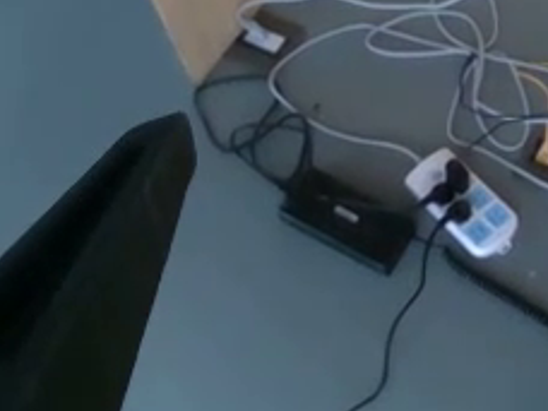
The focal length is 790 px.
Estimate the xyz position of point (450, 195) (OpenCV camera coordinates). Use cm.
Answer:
(24.7, -1.1, 108.9)

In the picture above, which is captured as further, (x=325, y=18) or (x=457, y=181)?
(x=325, y=18)

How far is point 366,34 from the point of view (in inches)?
48.63

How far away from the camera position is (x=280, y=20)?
1.274 metres

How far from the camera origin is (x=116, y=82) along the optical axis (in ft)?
4.173

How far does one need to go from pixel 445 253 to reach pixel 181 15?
19.57 inches

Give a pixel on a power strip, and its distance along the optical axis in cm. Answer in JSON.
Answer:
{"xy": [481, 217], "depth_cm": 107.8}

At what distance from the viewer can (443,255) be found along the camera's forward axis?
42.61 inches

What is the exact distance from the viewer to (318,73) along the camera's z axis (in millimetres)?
1224

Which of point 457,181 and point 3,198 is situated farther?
point 3,198

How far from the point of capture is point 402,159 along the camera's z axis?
1142mm

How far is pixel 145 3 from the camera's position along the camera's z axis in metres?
1.338

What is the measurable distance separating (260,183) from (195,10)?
264mm

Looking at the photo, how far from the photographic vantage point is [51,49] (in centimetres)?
131.5

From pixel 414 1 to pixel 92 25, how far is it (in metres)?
0.506

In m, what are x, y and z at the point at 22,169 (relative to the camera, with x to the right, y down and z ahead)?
(-0.344, -0.052, 1.234)

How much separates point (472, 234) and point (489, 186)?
0.268 ft
